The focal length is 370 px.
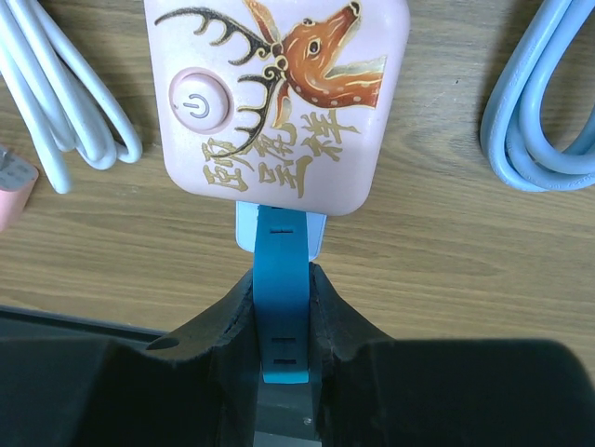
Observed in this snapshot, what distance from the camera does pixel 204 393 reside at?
0.201ft

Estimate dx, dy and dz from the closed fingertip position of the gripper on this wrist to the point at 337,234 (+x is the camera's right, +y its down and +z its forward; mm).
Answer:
(27, -15, 64)

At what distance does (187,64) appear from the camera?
0.081 meters

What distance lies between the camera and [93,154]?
171mm

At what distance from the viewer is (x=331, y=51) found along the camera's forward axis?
75 mm

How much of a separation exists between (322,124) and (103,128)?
0.132 m

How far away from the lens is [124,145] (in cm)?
19.3

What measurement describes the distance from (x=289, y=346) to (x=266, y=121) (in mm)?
69

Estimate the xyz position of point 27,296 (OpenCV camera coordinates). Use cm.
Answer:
(-21.9, 5.7, 29.2)

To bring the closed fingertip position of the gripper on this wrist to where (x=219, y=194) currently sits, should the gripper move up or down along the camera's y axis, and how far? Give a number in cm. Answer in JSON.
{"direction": "up", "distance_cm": 2.8}

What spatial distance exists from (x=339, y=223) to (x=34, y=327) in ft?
0.961

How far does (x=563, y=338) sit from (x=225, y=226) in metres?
0.234

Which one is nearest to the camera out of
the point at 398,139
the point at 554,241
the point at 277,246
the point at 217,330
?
the point at 217,330

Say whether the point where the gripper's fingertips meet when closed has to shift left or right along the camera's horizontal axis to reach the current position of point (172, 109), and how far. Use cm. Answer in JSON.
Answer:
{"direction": "left", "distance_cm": 2.5}

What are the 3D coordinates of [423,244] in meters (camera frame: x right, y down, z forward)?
(0.071, 0.010, 0.210)

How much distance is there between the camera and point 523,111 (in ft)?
0.476

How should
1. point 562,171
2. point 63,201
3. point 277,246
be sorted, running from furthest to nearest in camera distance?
point 63,201, point 562,171, point 277,246

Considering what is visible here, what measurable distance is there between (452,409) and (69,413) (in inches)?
1.28

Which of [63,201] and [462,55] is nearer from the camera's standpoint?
[462,55]

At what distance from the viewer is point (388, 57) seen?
75 mm

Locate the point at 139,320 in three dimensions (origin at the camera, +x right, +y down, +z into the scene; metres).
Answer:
(-0.127, 0.075, 0.292)

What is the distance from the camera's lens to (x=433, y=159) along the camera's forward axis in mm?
178

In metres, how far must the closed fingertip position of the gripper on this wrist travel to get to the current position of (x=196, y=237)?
0.101

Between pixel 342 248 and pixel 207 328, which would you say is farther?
pixel 342 248

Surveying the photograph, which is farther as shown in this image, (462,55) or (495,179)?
(495,179)

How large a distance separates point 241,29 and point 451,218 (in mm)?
158

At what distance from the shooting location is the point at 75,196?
0.222 m
